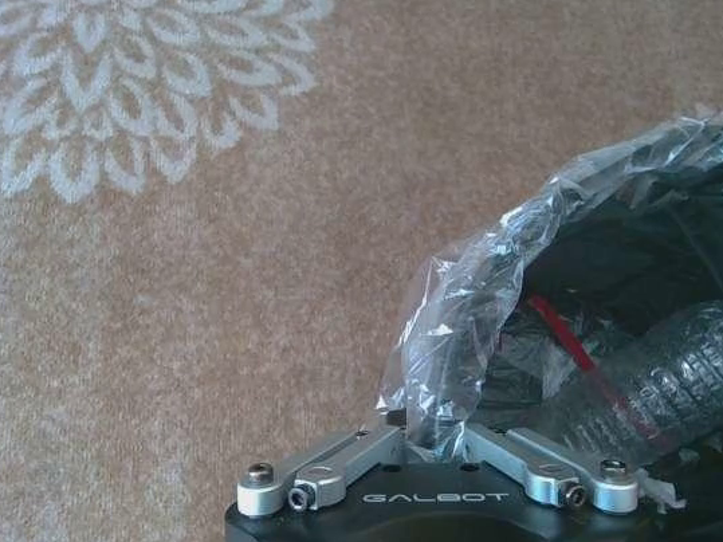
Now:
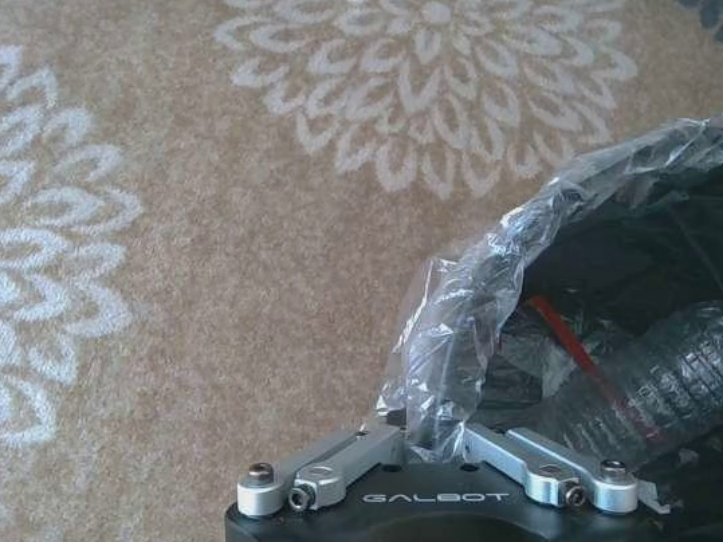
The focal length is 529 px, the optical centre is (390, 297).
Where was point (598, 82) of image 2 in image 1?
[292, 26]
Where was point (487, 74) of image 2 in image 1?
[165, 46]
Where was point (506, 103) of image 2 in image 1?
[192, 74]
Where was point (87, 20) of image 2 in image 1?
out of view
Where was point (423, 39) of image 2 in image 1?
[83, 24]
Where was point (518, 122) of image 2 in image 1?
[209, 90]
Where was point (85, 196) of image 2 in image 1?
out of view
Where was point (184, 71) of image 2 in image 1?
out of view
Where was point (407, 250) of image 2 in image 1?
[103, 259]
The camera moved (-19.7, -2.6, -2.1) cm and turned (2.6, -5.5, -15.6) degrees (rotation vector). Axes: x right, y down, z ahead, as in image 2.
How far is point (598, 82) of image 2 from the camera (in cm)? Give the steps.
Match in image 1: (292, 26)
Lens distortion: small
Corrected for the turn = (292, 26) rotated by (-2.6, 5.5, 15.6) degrees = (415, 48)
Parallax in x = 415 - 598 = -183 px
Pixels from centre = 415 - 390 = 25 px
Depth = (focal length × move right - pixels from centre × move ahead) / parallax = (529 × (-19.7) - 25 × (-2.1)) / (-183) = (-10421.3 - (-52.5)) / (-183) = -10368.8 / (-183) = 56.7 cm
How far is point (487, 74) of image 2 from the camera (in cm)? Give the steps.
Match in image 1: (165, 46)
Lens distortion: small
Corrected for the turn = (165, 46) rotated by (-2.6, 5.5, 15.6) degrees = (294, 40)
Parallax in x = 294 - 487 = -193 px
Pixels from centre = 294 - 390 = -96 px
Depth = (focal length × move right - pixels from centre × move ahead) / parallax = (529 × (-19.7) - (-96) × (-2.1)) / (-193) = (-10421.3 - 201.6) / (-193) = -10622.9 / (-193) = 55.0 cm
